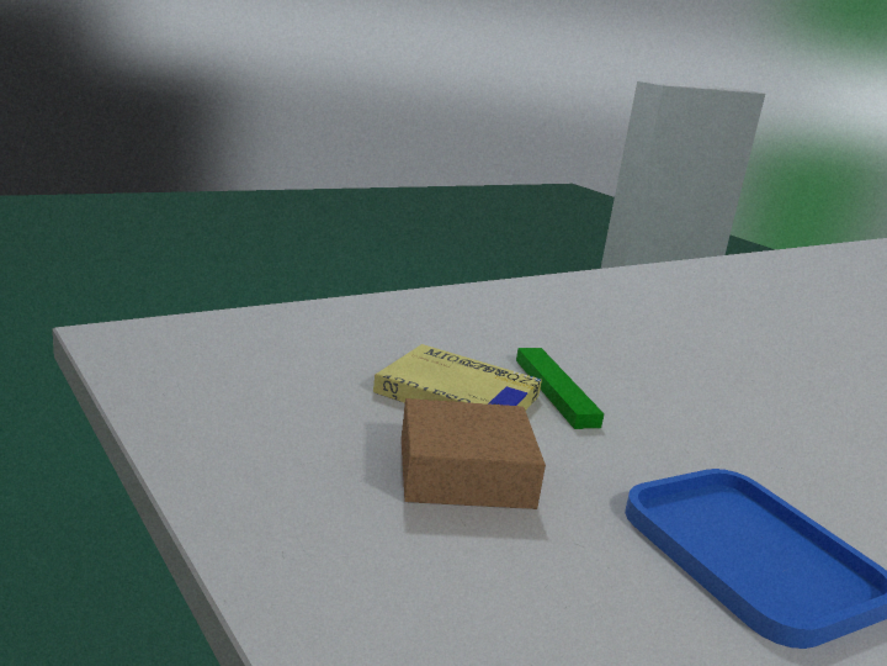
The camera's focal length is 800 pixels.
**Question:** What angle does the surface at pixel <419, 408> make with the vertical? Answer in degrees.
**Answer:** 90

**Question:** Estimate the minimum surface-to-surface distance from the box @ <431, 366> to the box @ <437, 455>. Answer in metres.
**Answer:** 0.016

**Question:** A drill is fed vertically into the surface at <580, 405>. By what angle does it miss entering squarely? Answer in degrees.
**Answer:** 0

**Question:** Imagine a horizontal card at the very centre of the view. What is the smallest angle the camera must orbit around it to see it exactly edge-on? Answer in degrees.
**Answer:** 21

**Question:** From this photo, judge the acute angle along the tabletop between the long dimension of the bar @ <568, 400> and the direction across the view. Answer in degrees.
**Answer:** 74

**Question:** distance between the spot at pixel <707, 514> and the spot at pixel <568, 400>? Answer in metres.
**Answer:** 0.151

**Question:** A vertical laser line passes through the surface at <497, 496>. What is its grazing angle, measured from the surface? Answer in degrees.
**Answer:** 0

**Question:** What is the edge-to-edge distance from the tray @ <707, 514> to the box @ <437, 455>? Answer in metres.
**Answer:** 0.058

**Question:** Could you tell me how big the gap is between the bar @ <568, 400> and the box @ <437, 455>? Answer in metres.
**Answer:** 0.061

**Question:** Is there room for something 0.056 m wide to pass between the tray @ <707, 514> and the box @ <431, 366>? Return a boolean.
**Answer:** true

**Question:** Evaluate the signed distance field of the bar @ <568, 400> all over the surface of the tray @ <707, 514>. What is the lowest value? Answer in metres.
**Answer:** 0.090

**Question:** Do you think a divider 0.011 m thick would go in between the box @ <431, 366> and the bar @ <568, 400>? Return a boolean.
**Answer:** false

